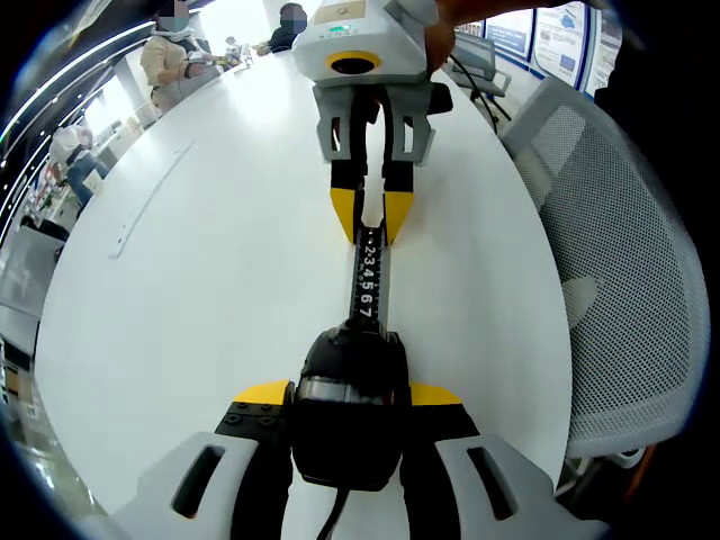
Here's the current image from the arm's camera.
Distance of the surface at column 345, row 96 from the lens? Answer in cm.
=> 13.6
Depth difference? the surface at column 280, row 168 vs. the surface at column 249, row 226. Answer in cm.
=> 4.3
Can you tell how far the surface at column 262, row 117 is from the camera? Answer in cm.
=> 36.6
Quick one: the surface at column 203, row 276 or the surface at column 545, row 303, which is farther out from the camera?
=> surface at column 203, row 276
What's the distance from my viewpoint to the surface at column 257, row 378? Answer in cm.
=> 16.0
